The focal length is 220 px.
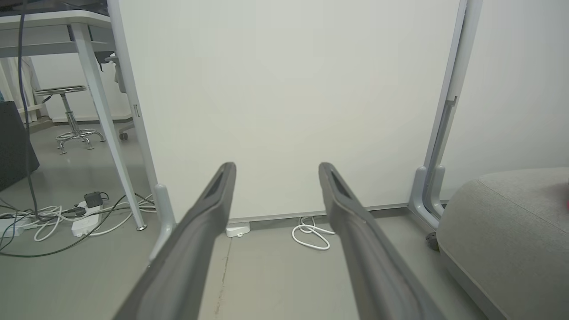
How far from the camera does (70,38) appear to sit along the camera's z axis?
66.7 cm

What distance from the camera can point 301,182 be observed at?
781mm

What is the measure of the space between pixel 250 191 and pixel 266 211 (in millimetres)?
106

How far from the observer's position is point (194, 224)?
6.6cm

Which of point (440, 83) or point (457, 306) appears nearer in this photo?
point (457, 306)

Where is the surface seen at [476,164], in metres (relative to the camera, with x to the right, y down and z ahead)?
(0.768, 0.043, 0.840)

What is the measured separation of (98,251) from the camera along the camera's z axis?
753 mm

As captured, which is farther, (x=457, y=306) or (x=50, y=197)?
(x=50, y=197)

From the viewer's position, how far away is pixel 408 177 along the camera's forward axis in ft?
2.720

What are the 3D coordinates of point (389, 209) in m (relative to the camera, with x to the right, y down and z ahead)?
(0.467, 0.248, 0.954)

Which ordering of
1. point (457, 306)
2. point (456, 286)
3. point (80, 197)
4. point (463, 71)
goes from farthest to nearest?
1. point (80, 197)
2. point (463, 71)
3. point (456, 286)
4. point (457, 306)

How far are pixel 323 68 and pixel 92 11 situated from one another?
0.719m

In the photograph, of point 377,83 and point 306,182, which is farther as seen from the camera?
point 306,182

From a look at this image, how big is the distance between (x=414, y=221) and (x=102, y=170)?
6.090 feet

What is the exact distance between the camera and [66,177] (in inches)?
51.99

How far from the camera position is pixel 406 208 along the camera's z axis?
95.5 cm

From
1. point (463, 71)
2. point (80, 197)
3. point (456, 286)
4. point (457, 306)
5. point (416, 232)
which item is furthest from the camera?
point (80, 197)

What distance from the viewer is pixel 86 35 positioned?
2.149 ft

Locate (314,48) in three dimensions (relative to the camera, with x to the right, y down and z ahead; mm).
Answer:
(85, -302, 616)

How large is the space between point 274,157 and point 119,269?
2.075ft

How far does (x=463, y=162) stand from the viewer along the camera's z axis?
2.720 feet

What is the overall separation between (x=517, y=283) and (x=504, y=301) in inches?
2.30

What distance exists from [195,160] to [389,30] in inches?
28.11
